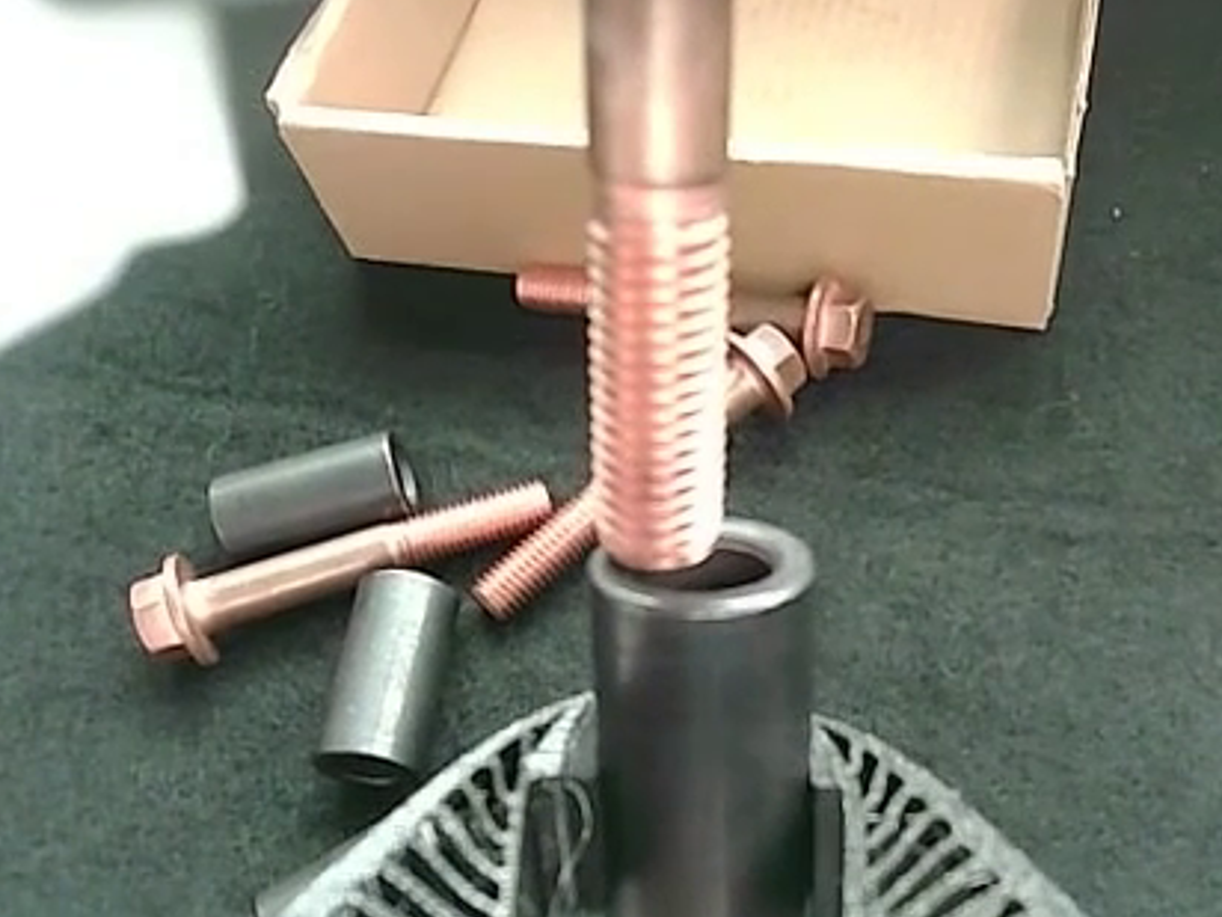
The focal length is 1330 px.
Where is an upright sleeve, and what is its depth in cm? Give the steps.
Position in the image: (707, 776)
Edge pixels: (596, 742), (807, 746)
Apparent size = √((807 − 596)² + (746 − 742)²) = 211 px
True size ≈ 1.9 cm
Distance = focal length × true size ÷ apparent size = 1330 × 1.9 ÷ 211 = 12.0 cm
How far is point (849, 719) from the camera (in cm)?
22.7
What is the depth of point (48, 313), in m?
0.296
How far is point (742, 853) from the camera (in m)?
0.118
